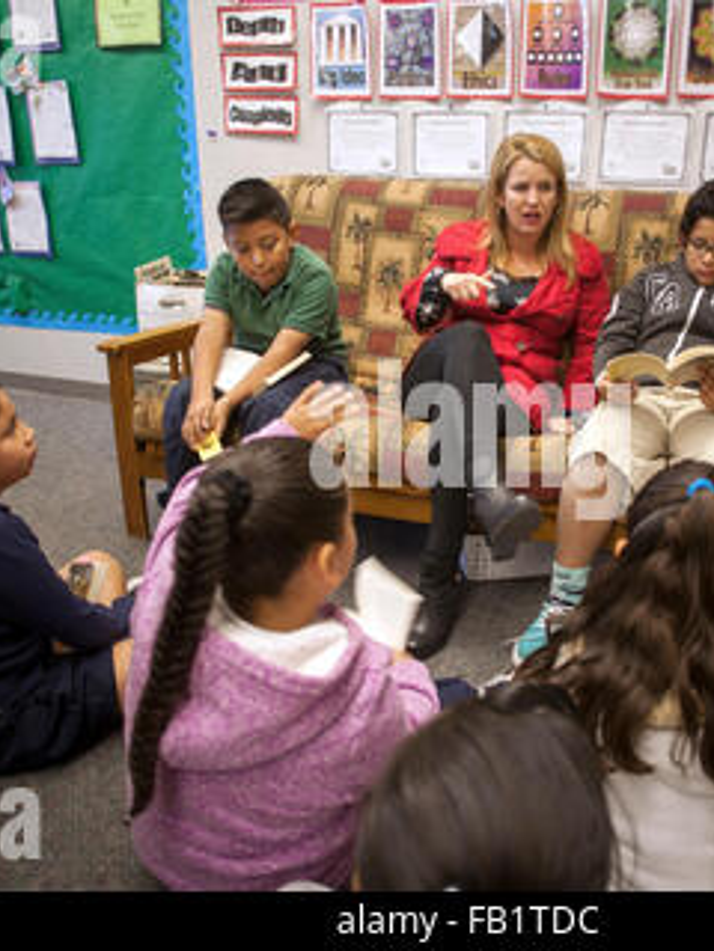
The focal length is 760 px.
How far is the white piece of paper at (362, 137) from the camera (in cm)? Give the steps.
Endpoints: (327, 141), (398, 141)
Real size ~ 25.0 cm
Apparent size = 398 - 327 = 71 px
Depth = focal length * real size / apparent size = 760 * 25.0 / 71 = 267.6 cm
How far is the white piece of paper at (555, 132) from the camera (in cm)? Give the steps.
Endpoints: (505, 132), (584, 132)
Real size ~ 25.7 cm
Apparent size = 584 - 505 = 79 px
Depth = focal length * real size / apparent size = 760 * 25.7 / 79 = 247.2 cm
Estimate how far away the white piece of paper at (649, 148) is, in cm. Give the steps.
Endpoints: (600, 148), (687, 148)
Real size ~ 27.4 cm
Apparent size = 687 - 600 = 87 px
Depth = focal length * real size / apparent size = 760 * 27.4 / 87 = 239.4 cm
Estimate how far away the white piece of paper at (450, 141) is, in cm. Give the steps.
Endpoints: (413, 145), (487, 145)
Real size ~ 25.1 cm
Apparent size = 487 - 413 = 74 px
Depth = focal length * real size / apparent size = 760 * 25.1 / 74 = 257.8 cm
